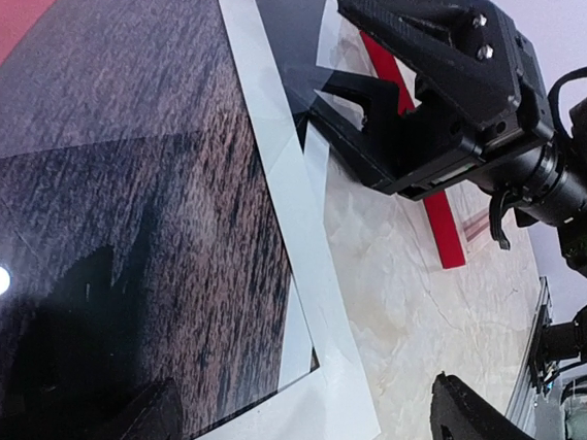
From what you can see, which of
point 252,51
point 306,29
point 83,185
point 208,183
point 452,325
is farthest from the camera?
point 452,325

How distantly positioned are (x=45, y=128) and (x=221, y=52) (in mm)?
90

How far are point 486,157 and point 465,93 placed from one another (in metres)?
0.046

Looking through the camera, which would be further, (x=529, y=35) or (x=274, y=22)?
(x=529, y=35)

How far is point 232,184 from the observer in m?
0.141

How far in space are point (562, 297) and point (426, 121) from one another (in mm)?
711

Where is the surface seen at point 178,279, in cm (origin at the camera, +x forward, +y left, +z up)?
(11.6, 3.8, -2.0)

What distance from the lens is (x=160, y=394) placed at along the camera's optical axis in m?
0.083

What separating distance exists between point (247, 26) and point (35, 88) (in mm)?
116

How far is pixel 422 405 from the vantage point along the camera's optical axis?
206 millimetres

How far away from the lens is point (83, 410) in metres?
0.082

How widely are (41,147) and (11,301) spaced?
47 millimetres

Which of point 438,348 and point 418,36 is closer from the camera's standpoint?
point 418,36

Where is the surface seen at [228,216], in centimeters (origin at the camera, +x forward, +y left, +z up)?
(13.7, 2.5, 0.1)

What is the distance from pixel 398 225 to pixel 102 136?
0.185 meters

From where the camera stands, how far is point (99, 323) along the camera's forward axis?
94 mm

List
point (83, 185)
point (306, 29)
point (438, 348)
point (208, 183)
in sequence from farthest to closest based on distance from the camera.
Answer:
point (438, 348) → point (306, 29) → point (208, 183) → point (83, 185)

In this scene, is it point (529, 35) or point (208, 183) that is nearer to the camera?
point (208, 183)

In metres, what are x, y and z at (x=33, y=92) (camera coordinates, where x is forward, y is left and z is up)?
(0.093, 0.085, 0.042)

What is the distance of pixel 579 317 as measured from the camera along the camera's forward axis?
0.437 m

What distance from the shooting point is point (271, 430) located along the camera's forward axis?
12.3 cm

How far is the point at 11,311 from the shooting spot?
3.02 inches

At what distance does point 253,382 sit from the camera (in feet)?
0.405
